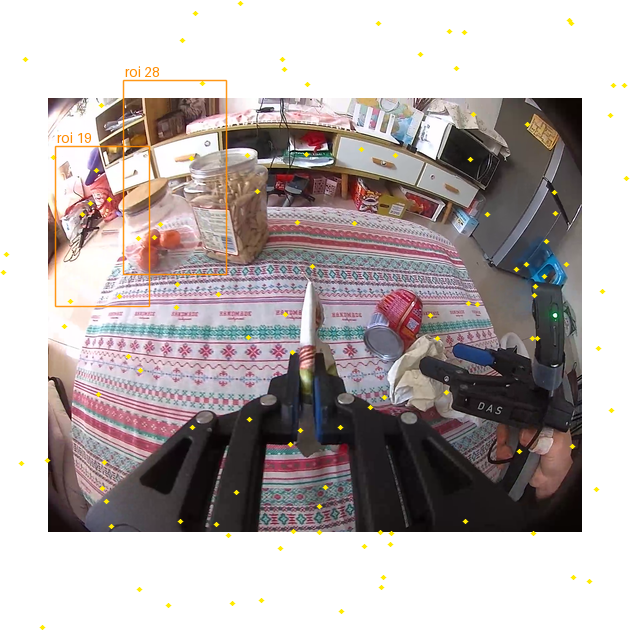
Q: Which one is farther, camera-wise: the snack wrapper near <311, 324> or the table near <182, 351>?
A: Of the snack wrapper near <311, 324> and the table near <182, 351>, the one sitting further away is the table.
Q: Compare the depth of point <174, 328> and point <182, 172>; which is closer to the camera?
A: In the depth comparison of point <174, 328> and point <182, 172>, the closer one is point <174, 328>.
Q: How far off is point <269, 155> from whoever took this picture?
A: From the viewpoint of this photo, point <269, 155> is 30.8 in away.
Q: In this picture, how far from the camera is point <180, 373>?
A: In camera coordinates, point <180, 373> has a depth of 7.5 in.
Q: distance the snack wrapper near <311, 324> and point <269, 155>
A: The Euclidean distance from the snack wrapper near <311, 324> to point <269, 155> measures 40.0 in.
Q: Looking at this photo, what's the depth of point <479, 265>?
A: The depth at point <479, 265> is 36.8 in.
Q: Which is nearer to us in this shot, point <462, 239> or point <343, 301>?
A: In the depth comparison of point <462, 239> and point <343, 301>, the closer one is point <343, 301>.
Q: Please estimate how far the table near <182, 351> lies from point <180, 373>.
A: The direct distance between the table near <182, 351> and point <180, 373> works out to 1.0 in.
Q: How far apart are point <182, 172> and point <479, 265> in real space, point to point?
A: From point <182, 172> to point <479, 265> it is 69.9 in.
